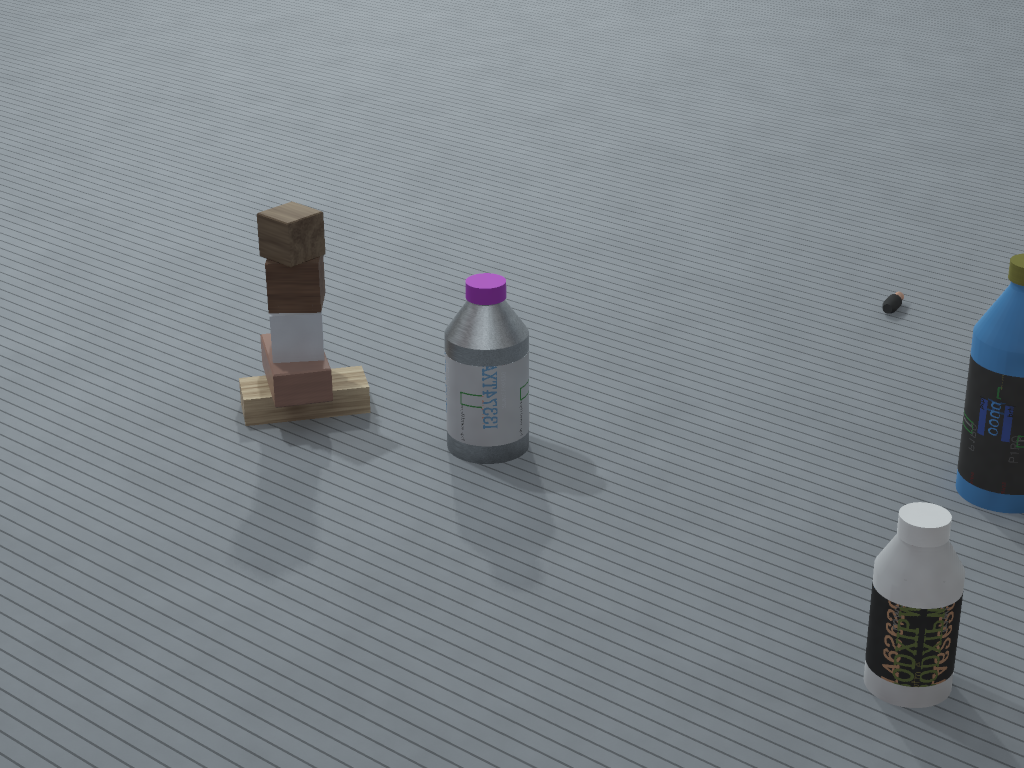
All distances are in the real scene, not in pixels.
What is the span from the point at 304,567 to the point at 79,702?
0.634 ft

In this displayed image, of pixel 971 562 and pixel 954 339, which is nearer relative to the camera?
pixel 971 562

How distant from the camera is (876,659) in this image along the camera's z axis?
1.05 metres

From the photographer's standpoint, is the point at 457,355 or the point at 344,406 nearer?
the point at 457,355

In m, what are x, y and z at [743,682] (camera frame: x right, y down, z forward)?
(0.140, 0.181, 1.078)

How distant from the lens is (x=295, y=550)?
4.009 ft

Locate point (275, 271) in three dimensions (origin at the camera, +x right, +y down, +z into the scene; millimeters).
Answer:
(-180, -85, 1350)

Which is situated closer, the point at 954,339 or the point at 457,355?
the point at 457,355

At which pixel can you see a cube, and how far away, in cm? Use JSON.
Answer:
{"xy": [291, 234], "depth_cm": 133.1}

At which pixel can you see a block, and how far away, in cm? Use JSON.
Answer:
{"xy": [342, 404], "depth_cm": 140.4}

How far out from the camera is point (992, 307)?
1233mm

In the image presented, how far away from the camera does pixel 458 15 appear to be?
2.58 metres

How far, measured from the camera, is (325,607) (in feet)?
3.79

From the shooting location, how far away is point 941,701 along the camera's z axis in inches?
41.64

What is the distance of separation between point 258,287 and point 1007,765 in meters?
0.88

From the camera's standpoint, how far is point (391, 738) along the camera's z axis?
1030 mm

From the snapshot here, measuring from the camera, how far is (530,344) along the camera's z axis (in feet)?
5.02

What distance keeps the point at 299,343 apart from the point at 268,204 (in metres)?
0.52

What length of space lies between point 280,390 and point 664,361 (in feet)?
1.10
